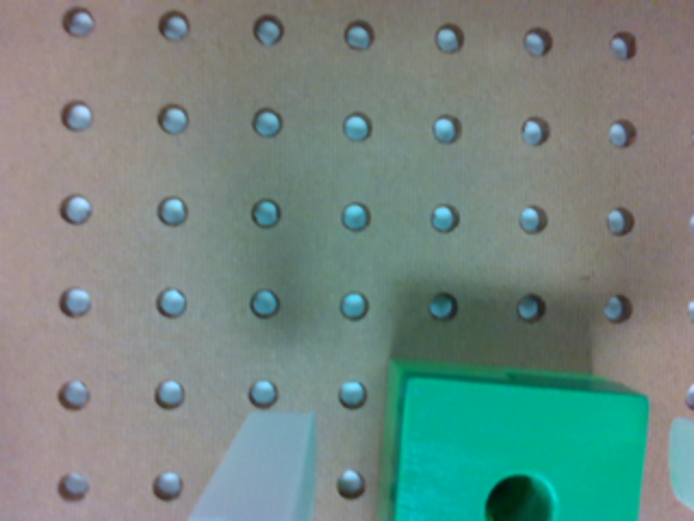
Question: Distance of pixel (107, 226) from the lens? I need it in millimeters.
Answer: 181

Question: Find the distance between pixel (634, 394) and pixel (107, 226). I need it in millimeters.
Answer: 142

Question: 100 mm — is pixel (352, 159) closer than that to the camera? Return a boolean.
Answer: False

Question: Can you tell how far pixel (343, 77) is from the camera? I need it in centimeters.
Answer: 18.5

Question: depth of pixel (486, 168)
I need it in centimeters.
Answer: 18.9

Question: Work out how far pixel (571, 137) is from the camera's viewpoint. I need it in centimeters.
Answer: 19.1

